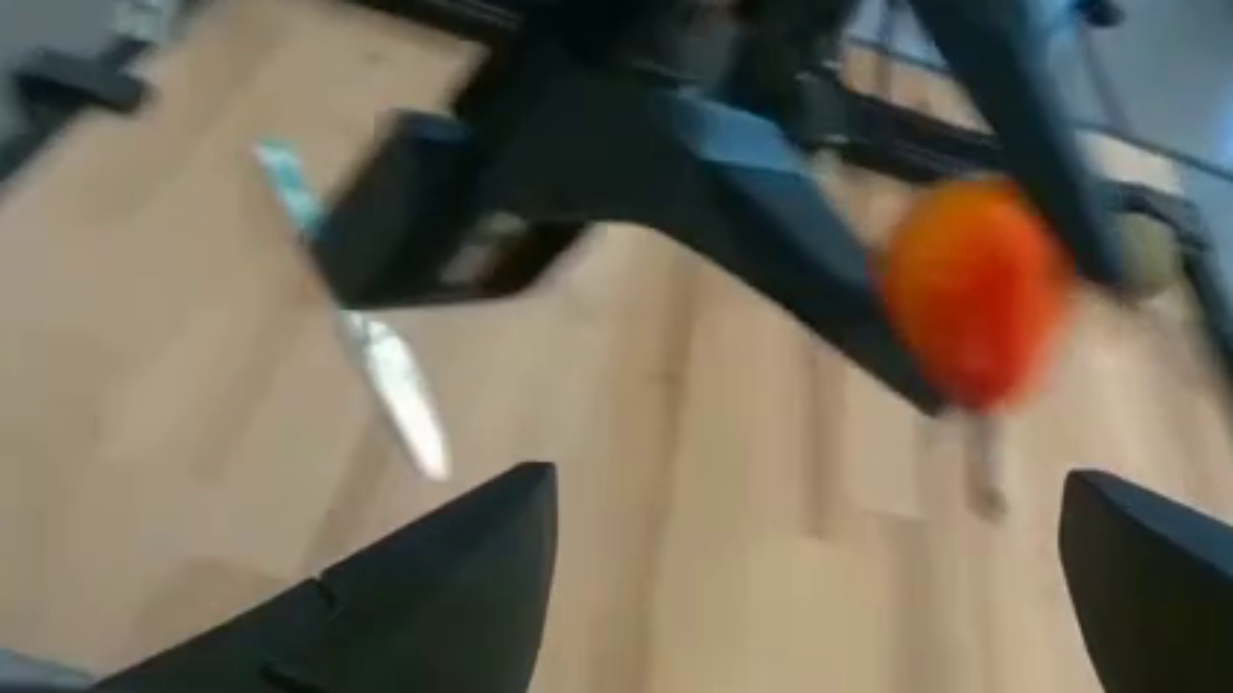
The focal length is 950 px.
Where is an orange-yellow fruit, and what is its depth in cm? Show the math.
Location: (971, 264)
Edges: (918, 206), (1038, 375)
Span in the image = sqrt((1038 - 918)^2 + (375 - 206)^2) = 207 px
True span: about 3.0 cm
Depth = focal length * true span / span in the image = 950 * 3.0 / 207 = 13.8 cm
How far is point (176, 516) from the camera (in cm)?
36.7
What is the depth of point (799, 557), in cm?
44.9
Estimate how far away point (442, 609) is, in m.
0.074
